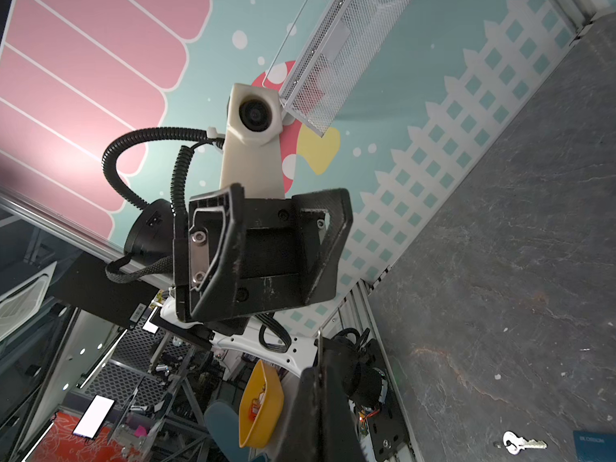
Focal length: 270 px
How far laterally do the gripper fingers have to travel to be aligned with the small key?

Right 8.6 inches.

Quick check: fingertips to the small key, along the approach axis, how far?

4.2 inches.

